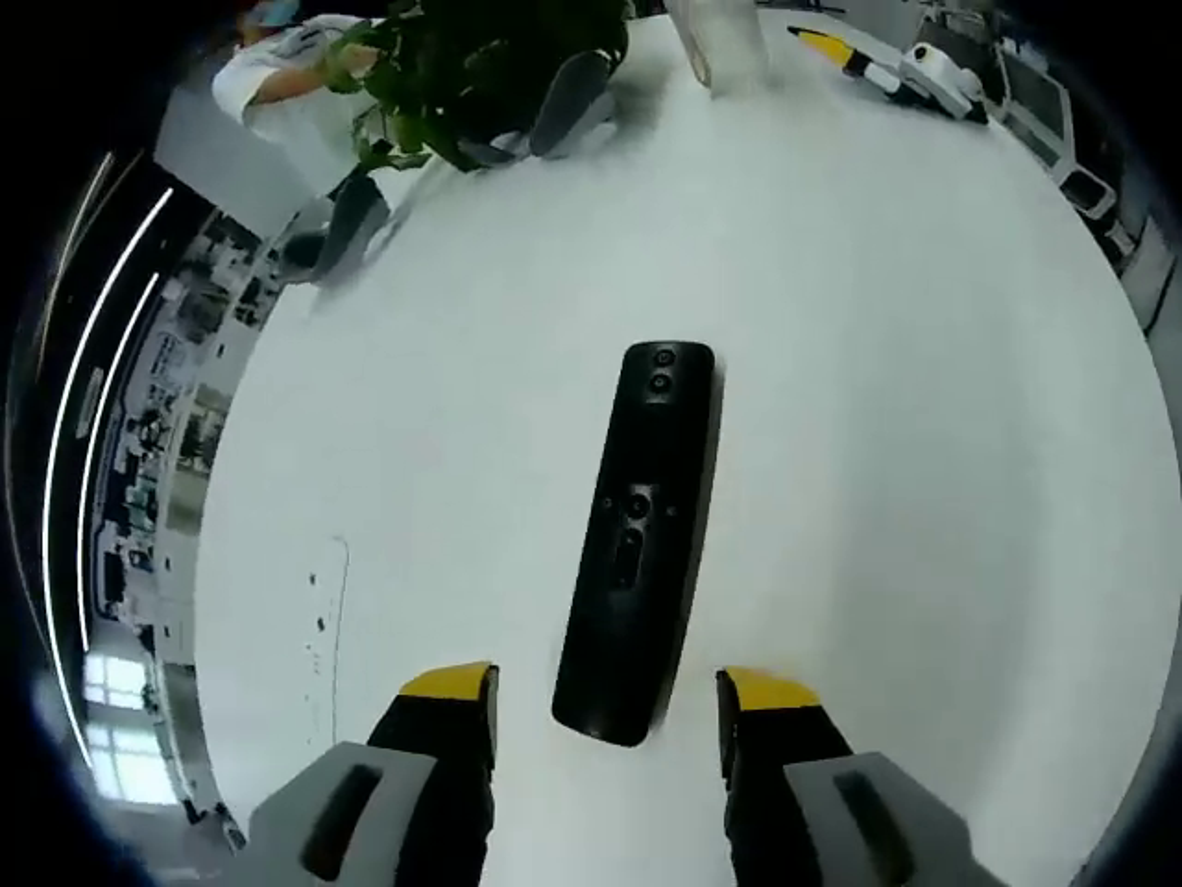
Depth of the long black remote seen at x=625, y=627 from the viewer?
12 centimetres
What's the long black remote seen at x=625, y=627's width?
4 centimetres
